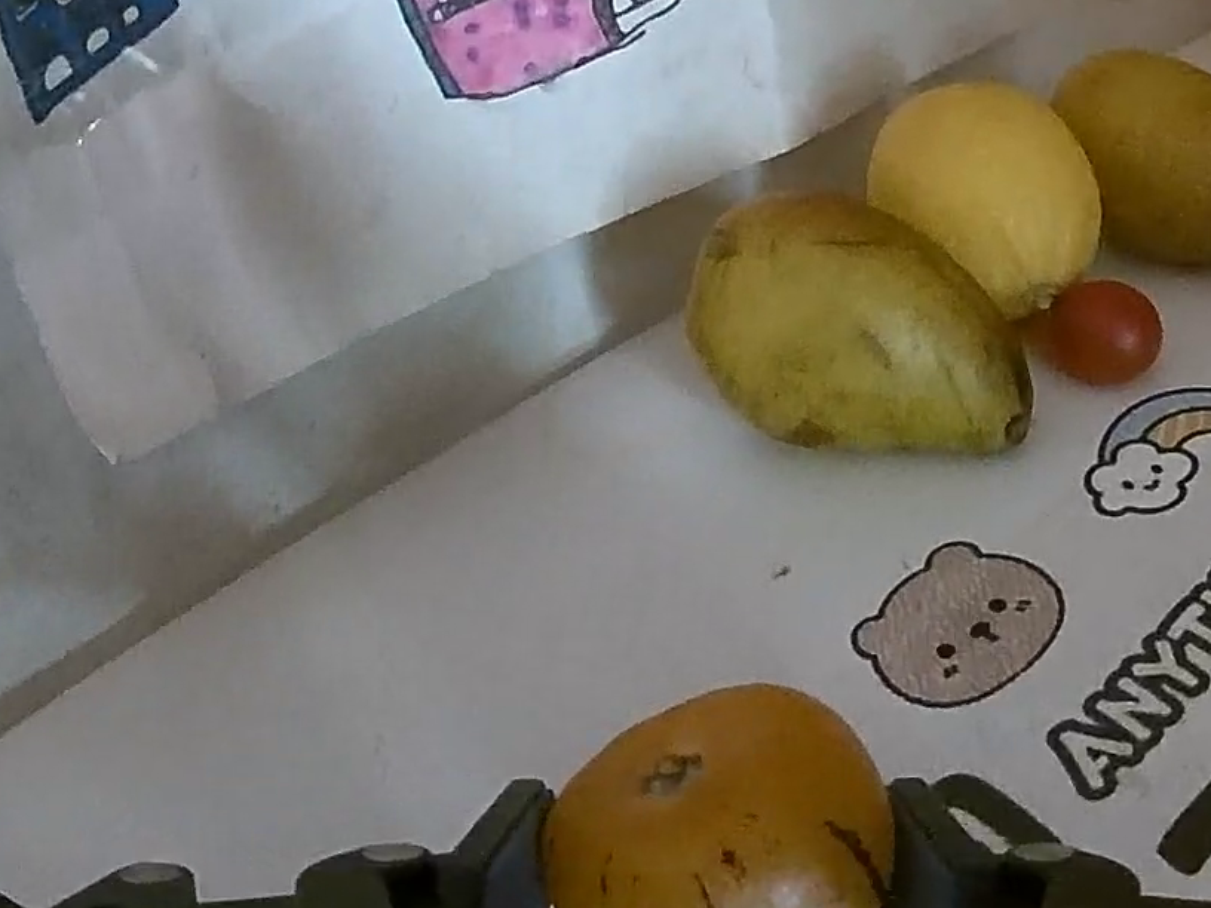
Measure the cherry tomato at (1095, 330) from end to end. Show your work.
Actual size ~ 2.5 cm
Opposite edges: (1064, 289), (1133, 380)
Size in the image = sqrt((1133 - 1064)**2 + (380 - 289)**2) = 114 px
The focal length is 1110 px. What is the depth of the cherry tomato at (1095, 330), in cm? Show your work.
Distance from the camera = focal length * actual size / size in the image = 1110 * 2.5 / 114 = 24.3 cm
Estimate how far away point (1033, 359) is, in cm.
25.0
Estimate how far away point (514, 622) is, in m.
0.22
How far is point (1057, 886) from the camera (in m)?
0.09
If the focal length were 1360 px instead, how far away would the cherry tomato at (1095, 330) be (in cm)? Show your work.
Distance from the camera = focal length * actual size / size in the image = 1360 * 2.5 / 114 = 29.8 cm
